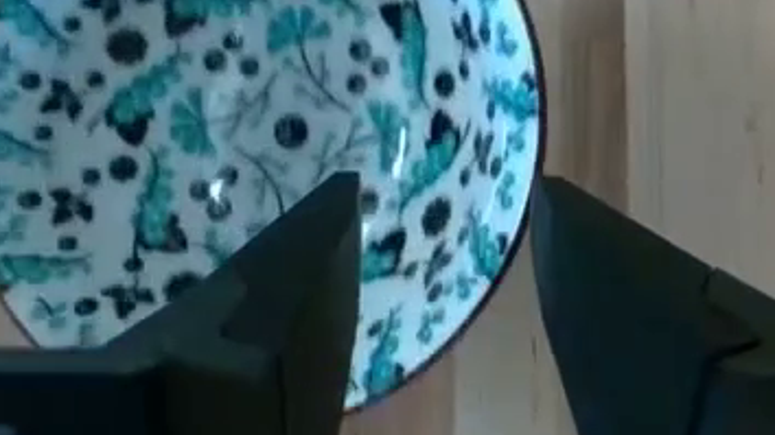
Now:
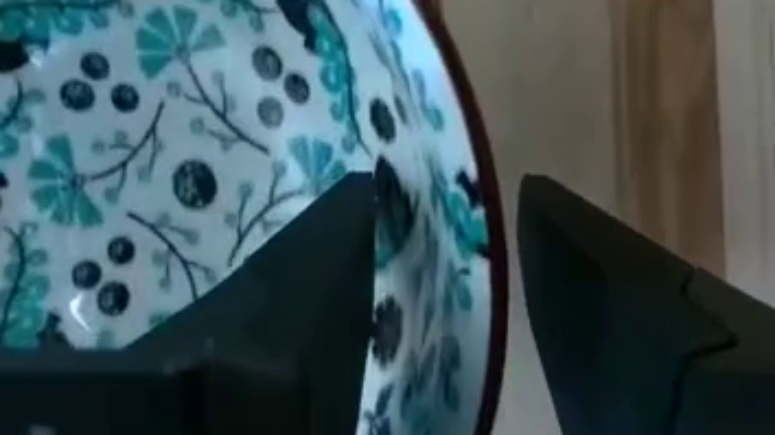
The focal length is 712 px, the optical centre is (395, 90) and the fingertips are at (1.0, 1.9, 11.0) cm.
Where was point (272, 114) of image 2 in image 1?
[358, 85]
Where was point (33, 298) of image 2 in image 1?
[162, 201]
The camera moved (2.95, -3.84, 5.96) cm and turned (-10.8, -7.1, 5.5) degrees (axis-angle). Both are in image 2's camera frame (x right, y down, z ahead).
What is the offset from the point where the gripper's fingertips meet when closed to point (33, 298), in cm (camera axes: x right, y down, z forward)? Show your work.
In image 1: (162, 201)
Lens distortion: small
Corrected for the turn = (162, 201) rotated by (10.8, 7.1, -5.5) degrees = (264, 81)
Parallax in x = 264 - 33 = 231 px
Pixels from centre = 264 - 395 = -131 px
Depth = (focal length * move right - pixels from centre * move ahead) / parallax = (712 * 2.95 - (-131) * 5.96) / 231 = (2100.4 - (-780.76)) / 231 = 2881.16 / 231 = 12.5 cm
Right of the camera = (x - centre x) * depth / focal length = (33 - 395) * 12.5 / 712 = -6.4 cm
Down from the camera = (y - centre y) * depth / focal length = (298 - 90) * 12.5 / 712 = 3.7 cm
Offset = (right, down, depth) - fingertips = (-6.4, 3.7, 12.5) - (1.0, 1.9, 11.0) = (-7.4, 1.8, 1.5) cm
If I closed now, would that point be between the fingertips? no
